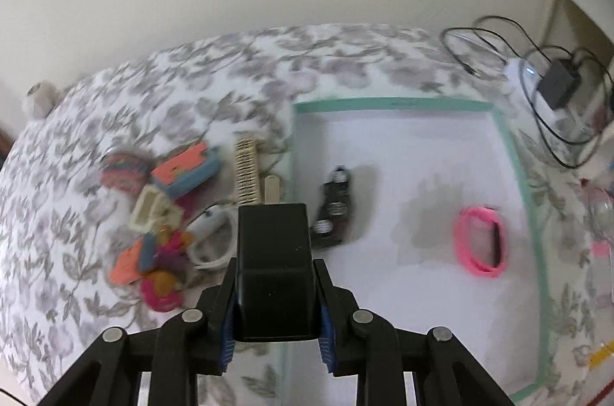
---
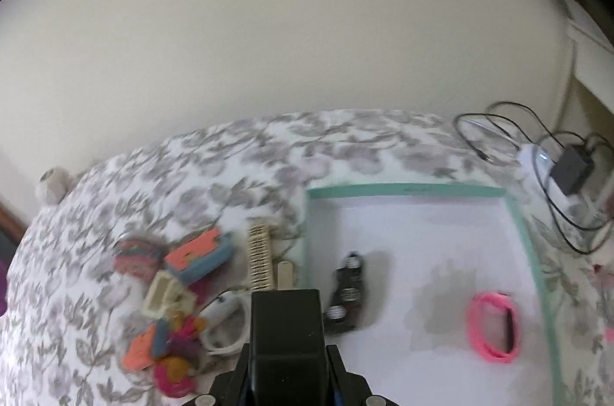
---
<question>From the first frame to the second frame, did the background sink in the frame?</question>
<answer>yes</answer>
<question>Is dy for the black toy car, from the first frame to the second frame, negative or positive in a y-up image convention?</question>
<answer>negative</answer>
